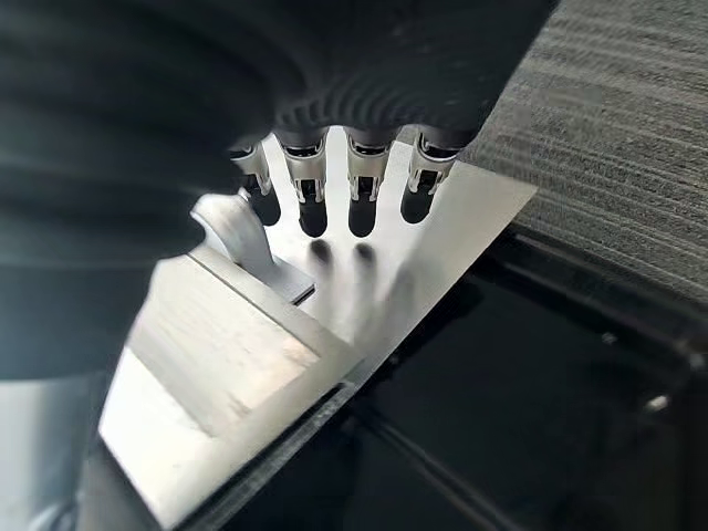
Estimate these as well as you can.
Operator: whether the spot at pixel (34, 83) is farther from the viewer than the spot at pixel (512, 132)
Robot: No
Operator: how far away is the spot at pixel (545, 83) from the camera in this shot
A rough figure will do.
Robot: Around 49 centimetres
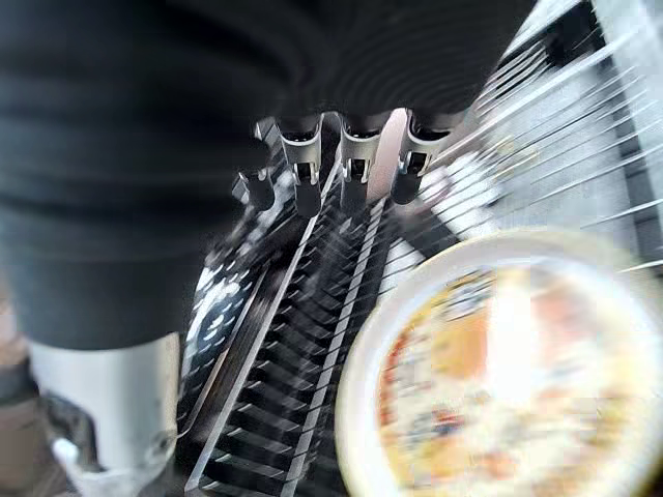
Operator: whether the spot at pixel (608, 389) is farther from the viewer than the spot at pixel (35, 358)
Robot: Yes
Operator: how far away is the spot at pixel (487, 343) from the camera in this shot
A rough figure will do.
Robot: Around 22 centimetres
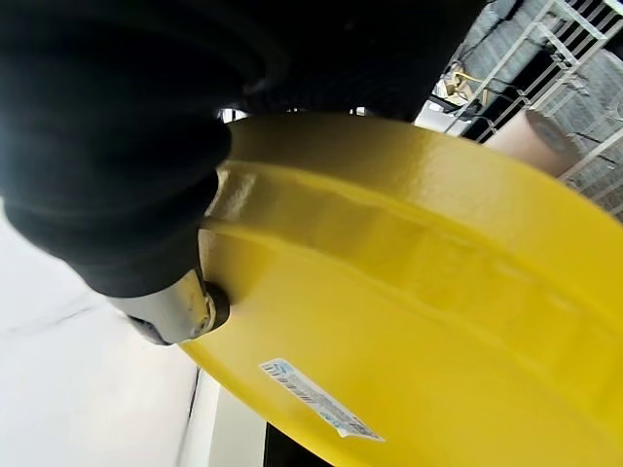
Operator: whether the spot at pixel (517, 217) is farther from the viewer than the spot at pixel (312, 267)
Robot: No
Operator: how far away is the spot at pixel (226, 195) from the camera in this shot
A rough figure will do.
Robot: Around 9 centimetres
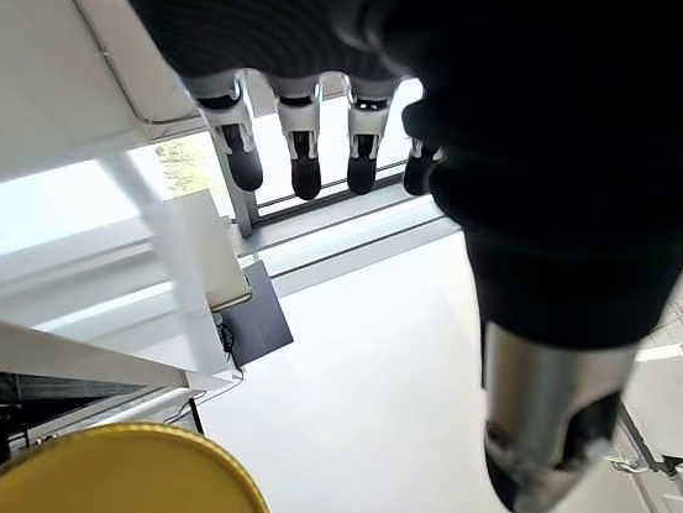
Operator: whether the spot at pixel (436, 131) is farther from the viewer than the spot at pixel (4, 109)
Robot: No
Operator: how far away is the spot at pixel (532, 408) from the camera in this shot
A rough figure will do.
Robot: Around 10 centimetres
